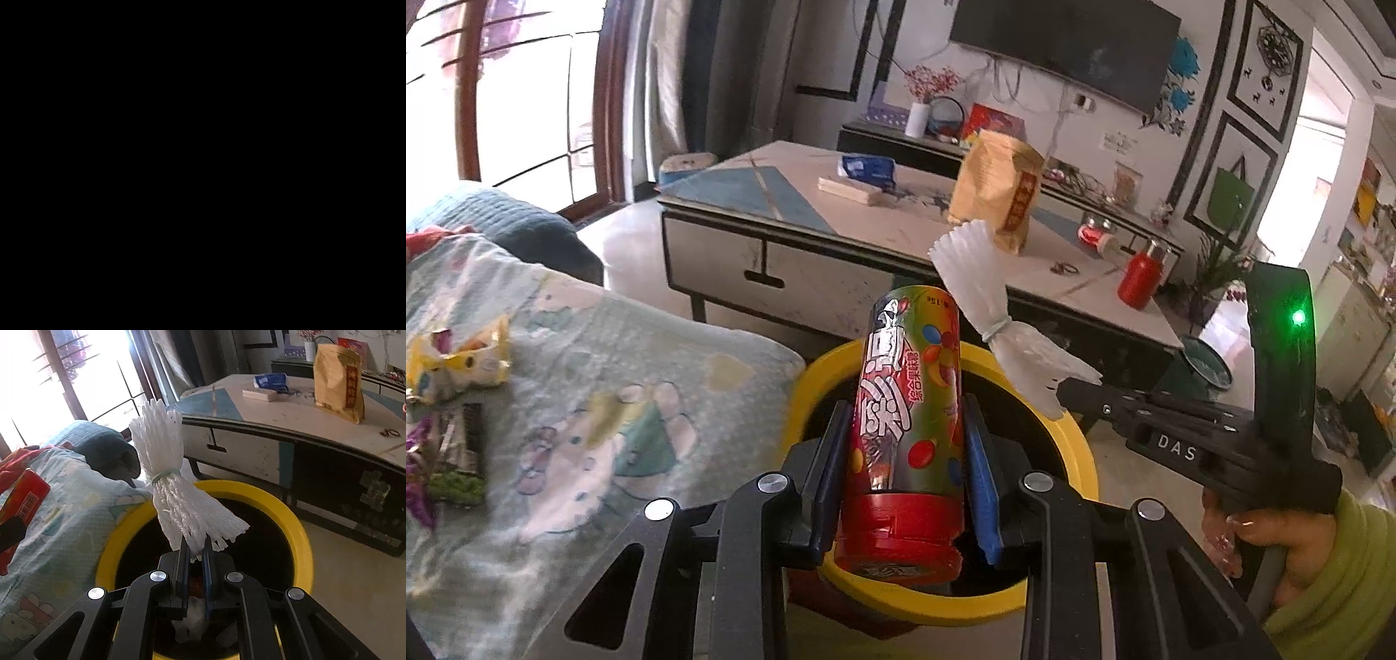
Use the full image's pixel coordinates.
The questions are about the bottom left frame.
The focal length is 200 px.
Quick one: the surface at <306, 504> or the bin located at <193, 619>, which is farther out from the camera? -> surface at <306, 504>
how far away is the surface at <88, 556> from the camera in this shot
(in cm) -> 23.2
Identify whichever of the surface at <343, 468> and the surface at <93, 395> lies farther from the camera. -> surface at <93, 395>
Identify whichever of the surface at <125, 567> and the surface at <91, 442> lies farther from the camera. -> surface at <91, 442>
